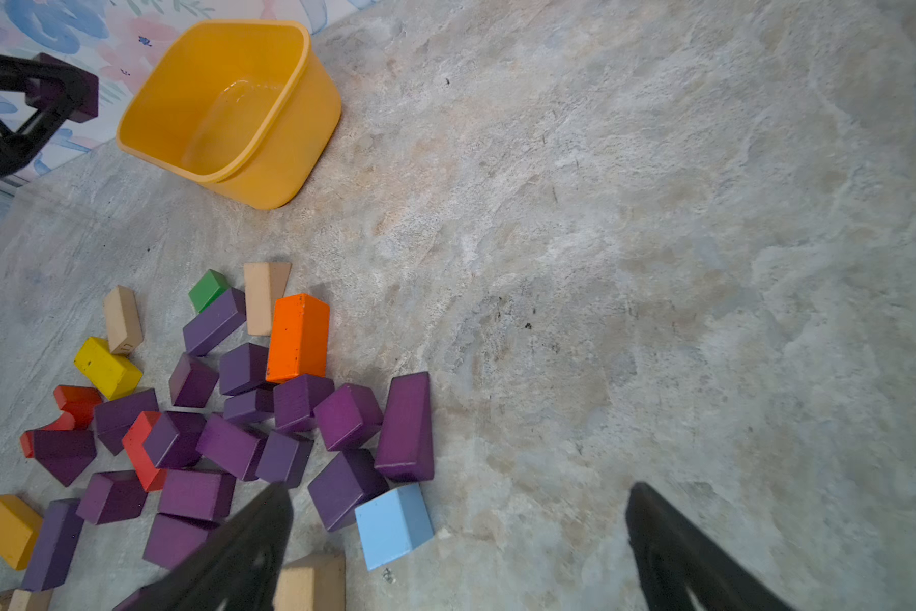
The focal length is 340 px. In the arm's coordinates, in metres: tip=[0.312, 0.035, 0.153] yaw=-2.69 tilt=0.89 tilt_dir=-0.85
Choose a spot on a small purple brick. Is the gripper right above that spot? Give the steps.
Small purple brick: at (347, 482)
Where the gripper would land: (539, 473)
Offset right in the image: about -0.120 m
Offset up in the image: about -0.005 m
Image right, in the arm's axes = (cos(yaw), sin(yaw)) = (cos(-2.69), sin(-2.69)) = (-0.900, -0.436)
Image up, in the arm's axes = (-sin(yaw), cos(yaw)) = (0.436, -0.900)
Move = offset right * image right + offset up * image up = -0.120 * (-0.900, -0.436) + (-0.005) * (0.436, -0.900) = (0.106, 0.057) m
Target = tip + move = (0.312, 0.035) + (0.106, 0.057) = (0.418, 0.092) m
Length of the move = sqrt(0.106^2 + 0.057^2) = 0.120 m
Lined up (within 0.02 m)? 0.120 >= 0.02, so no
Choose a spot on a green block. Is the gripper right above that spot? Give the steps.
Green block: at (211, 285)
Where the gripper would land: (539, 473)
Offset right in the image: about -0.319 m
Offset up in the image: about 0.160 m
Image right, in the arm's axes = (cos(yaw), sin(yaw)) = (cos(-2.69), sin(-2.69)) = (-0.900, -0.436)
Image up, in the arm's axes = (-sin(yaw), cos(yaw)) = (0.436, -0.900)
Move = offset right * image right + offset up * image up = -0.319 * (-0.900, -0.436) + 0.160 * (0.436, -0.900) = (0.357, -0.005) m
Target = tip + move = (0.312, 0.035) + (0.357, -0.005) = (0.669, 0.030) m
Length of the move = sqrt(0.357^2 + (-0.005)^2) = 0.357 m
Lined up (within 0.02 m)? 0.357 >= 0.02, so no
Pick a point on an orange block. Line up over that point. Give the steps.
Orange block: at (300, 323)
Where the gripper would land: (539, 473)
Offset right in the image: about -0.182 m
Offset up in the image: about 0.104 m
Image right, in the arm's axes = (cos(yaw), sin(yaw)) = (cos(-2.69), sin(-2.69)) = (-0.900, -0.436)
Image up, in the arm's axes = (-sin(yaw), cos(yaw)) = (0.436, -0.900)
Move = offset right * image right + offset up * image up = -0.182 * (-0.900, -0.436) + 0.104 * (0.436, -0.900) = (0.209, -0.014) m
Target = tip + move = (0.312, 0.035) + (0.209, -0.014) = (0.521, 0.021) m
Length of the move = sqrt(0.209^2 + (-0.014)^2) = 0.209 m
Lined up to begin with (within 0.02 m)? 0.209 >= 0.02, so no
